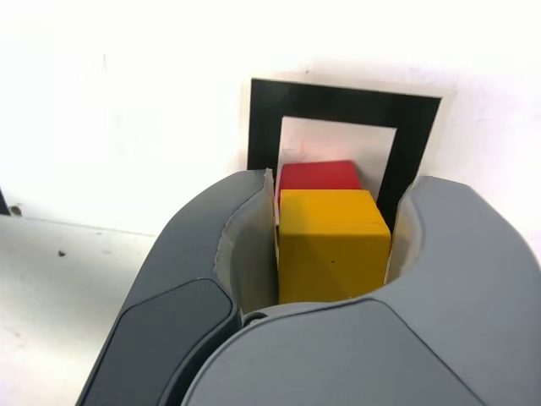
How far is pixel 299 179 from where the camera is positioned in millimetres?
174

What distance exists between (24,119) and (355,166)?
0.199m

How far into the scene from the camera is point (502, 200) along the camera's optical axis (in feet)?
0.618

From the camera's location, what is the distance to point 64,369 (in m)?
0.325

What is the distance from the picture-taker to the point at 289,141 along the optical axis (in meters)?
0.185

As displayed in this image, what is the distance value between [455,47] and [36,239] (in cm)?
29.3

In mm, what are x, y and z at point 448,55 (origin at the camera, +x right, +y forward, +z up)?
(86, 156, 70)

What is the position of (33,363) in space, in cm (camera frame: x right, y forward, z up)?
(-23.3, 32.5, -15.9)

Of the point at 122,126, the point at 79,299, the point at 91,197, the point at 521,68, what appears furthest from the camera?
the point at 79,299

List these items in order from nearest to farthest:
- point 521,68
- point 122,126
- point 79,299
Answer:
point 521,68, point 122,126, point 79,299

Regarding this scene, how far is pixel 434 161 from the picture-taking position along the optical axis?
18.2 centimetres

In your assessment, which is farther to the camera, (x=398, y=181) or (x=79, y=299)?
(x=79, y=299)

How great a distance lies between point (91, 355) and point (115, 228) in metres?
0.160

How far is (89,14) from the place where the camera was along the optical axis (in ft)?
0.538

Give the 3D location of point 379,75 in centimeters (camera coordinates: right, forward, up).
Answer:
(5.6, 16.3, 6.4)

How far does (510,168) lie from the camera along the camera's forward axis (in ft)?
0.587

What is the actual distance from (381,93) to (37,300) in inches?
12.18

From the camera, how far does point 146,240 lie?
0.232 metres

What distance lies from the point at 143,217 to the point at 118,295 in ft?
0.276

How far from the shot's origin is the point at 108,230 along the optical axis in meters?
0.231

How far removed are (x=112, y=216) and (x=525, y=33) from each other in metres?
0.251

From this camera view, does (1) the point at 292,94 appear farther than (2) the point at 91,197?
No

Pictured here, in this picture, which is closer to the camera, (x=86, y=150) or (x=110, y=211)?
(x=86, y=150)
